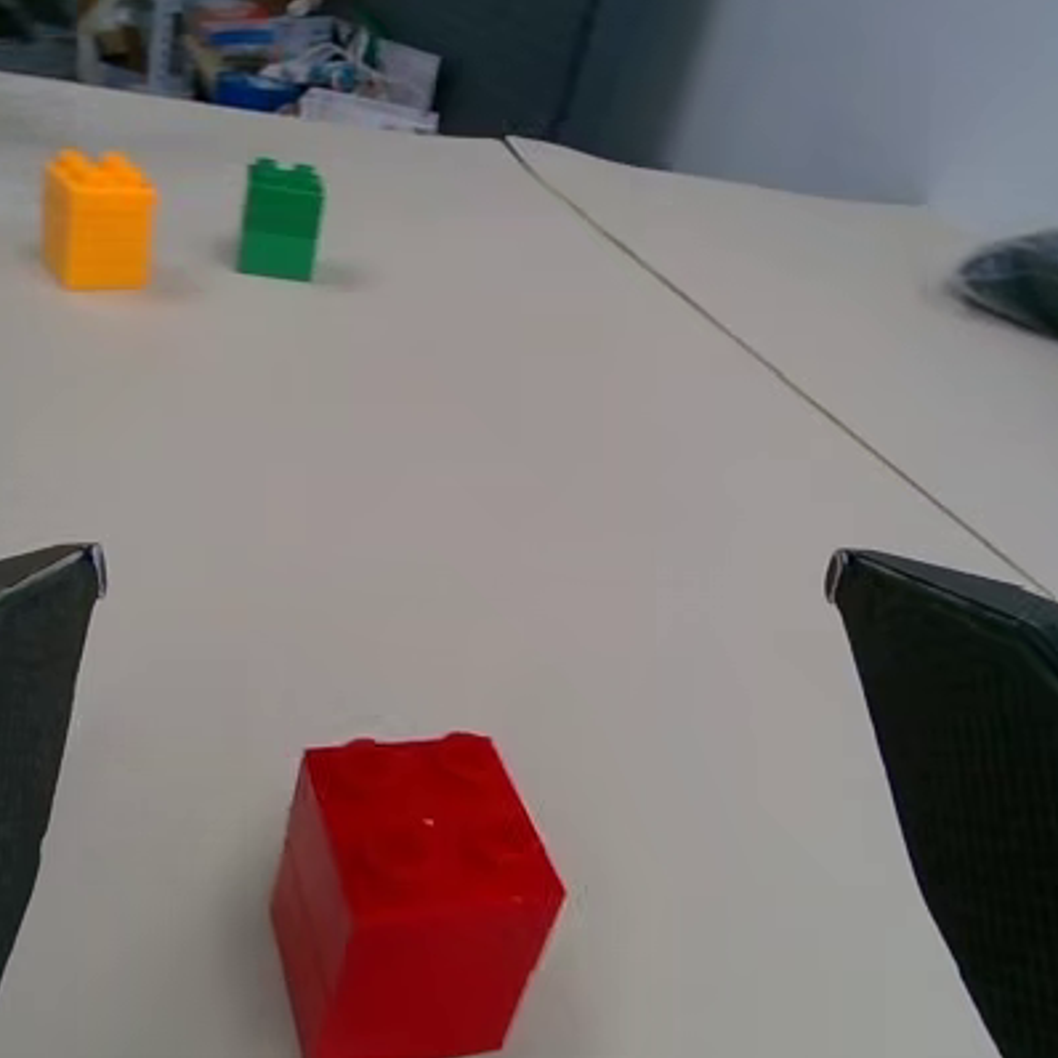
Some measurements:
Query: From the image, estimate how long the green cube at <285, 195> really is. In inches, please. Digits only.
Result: 1.7
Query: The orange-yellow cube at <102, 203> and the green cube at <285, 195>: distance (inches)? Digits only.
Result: 3.0
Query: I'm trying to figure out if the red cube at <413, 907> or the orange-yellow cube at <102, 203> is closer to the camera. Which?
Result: red cube
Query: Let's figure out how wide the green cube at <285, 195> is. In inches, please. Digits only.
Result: 1.2
